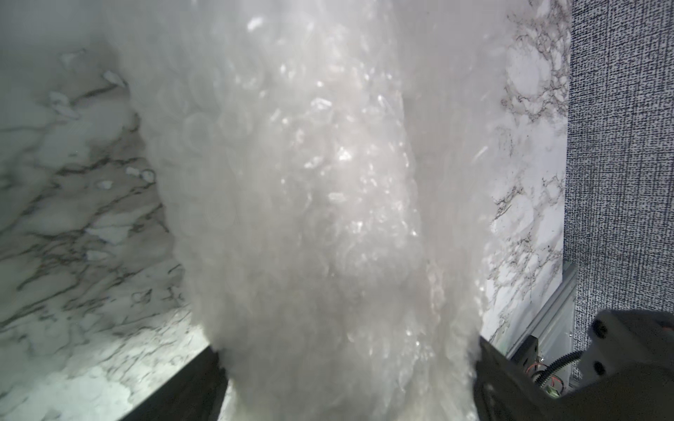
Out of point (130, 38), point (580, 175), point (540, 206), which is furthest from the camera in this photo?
point (580, 175)

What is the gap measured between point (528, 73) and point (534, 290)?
29.1cm

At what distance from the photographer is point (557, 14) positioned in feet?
0.945

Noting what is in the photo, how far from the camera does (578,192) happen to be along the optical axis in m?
0.432

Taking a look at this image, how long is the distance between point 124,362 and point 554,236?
1.699 ft

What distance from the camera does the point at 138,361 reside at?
0.103 meters

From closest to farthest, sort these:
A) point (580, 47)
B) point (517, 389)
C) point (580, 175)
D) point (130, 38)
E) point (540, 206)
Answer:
point (517, 389) → point (130, 38) → point (540, 206) → point (580, 47) → point (580, 175)

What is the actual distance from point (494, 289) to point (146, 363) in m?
0.330

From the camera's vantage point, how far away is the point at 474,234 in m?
0.248

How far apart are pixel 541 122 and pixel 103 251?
426 millimetres

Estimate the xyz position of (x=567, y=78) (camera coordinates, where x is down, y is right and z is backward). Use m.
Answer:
(-0.178, 0.317, -0.331)

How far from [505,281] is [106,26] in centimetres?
39.1

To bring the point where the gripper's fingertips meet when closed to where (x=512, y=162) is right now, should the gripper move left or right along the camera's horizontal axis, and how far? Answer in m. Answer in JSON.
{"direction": "right", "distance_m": 0.195}

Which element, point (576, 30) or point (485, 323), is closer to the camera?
point (485, 323)

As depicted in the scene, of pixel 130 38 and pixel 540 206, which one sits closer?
pixel 130 38

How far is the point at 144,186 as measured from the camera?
3.78 inches

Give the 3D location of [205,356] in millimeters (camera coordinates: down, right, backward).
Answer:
(46, -47, -80)

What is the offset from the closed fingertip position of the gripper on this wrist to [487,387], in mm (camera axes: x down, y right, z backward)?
(5, 49, 15)

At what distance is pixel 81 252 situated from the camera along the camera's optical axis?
89 millimetres

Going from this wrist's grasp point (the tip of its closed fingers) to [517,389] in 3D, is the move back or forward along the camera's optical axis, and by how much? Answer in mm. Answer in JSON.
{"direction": "back", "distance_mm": 28}

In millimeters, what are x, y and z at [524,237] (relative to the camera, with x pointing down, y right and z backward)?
(30, 244, -317)

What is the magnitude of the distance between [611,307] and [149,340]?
69.9 cm

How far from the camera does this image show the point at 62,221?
0.085 meters

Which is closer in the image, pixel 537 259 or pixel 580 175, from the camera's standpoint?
pixel 537 259

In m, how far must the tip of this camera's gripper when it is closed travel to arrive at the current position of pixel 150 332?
0.086

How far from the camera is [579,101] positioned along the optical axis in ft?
1.286

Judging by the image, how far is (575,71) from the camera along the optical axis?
1.254 feet
